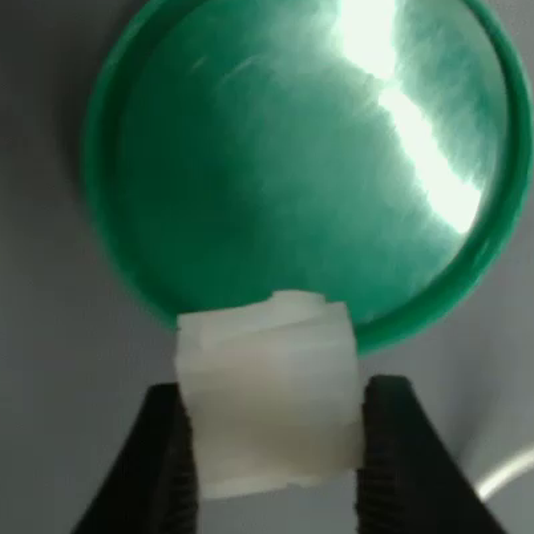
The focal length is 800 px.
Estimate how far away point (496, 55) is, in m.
0.145
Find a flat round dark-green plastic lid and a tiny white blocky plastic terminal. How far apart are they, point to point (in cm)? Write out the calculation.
Flat round dark-green plastic lid: pixel (304, 136), depth ~ 14.9 cm
Tiny white blocky plastic terminal: pixel (270, 397), depth ~ 11.9 cm
Gap in the image plane ~ 4.2 cm
Depth gap = 14.9 - 11.9 = 3.0 cm
Total distance = sqrt(gap in the image plane**2 + depth gap**2) = sqrt(4.2**2 + 3.0**2) = 5.2 cm
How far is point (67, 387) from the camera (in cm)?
16.6
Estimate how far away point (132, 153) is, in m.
0.149
